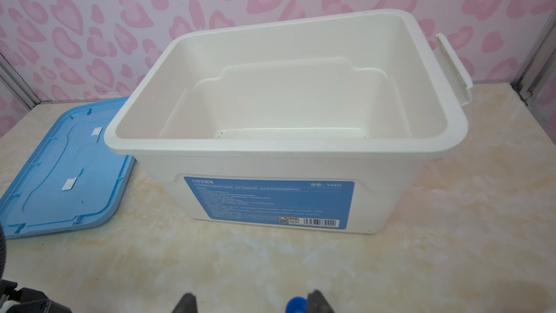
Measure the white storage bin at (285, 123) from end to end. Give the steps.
Actual size ≈ 32.2 cm
Endpoints: (124, 104), (467, 127)
Apparent size = √((467 - 124)² + (127 - 104)²) = 344 px
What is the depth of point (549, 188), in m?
0.32
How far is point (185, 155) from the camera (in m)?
0.23
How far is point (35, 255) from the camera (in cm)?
39.8
